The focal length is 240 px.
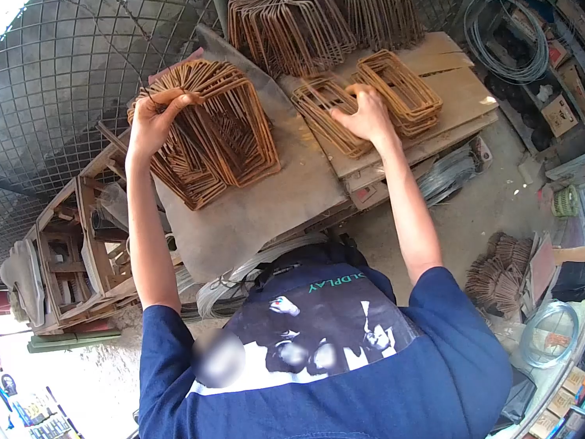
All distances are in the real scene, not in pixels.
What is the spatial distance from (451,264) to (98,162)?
2.129 m

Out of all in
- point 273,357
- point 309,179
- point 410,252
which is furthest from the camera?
point 309,179

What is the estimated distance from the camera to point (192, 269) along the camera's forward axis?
47.8 cm

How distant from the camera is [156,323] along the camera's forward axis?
0.903ft

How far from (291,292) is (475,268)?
5.328 feet

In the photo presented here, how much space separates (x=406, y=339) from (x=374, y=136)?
12.05 inches

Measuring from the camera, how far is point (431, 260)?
0.350 m

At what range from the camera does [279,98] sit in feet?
1.659

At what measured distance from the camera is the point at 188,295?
1522 mm

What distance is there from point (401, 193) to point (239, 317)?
1.054 feet

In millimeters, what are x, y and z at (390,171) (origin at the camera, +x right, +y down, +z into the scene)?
(163, -78, 373)

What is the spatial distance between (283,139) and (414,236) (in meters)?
0.331

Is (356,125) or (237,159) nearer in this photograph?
(356,125)

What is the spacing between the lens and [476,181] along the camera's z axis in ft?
4.817

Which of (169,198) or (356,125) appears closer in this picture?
(356,125)

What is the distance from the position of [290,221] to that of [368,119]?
9.32 inches

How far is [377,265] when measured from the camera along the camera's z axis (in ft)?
4.637

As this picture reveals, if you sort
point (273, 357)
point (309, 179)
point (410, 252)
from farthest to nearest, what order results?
point (309, 179) → point (410, 252) → point (273, 357)

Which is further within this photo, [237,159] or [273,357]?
[237,159]

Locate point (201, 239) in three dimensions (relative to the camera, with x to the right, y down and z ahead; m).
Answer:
(-0.190, 0.042, 0.477)

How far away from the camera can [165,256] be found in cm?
34.4

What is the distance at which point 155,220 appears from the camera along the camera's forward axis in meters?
0.320

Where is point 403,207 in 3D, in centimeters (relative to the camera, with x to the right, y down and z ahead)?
(18.4, -1.8, 37.0)
